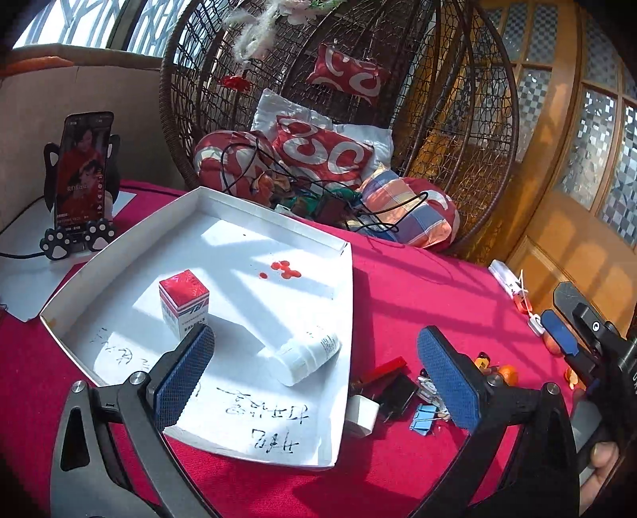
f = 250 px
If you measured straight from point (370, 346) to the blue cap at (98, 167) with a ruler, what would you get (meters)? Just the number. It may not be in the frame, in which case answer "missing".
missing
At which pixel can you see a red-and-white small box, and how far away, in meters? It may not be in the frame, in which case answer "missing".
(184, 305), 0.163 m
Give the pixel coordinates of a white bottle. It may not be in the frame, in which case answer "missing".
(307, 355)
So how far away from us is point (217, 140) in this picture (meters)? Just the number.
0.430
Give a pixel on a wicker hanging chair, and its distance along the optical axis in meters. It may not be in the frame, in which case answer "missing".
(339, 100), 0.892 m
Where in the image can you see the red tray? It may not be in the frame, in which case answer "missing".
missing
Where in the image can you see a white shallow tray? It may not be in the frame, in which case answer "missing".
(342, 303)
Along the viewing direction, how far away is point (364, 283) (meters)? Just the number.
0.363
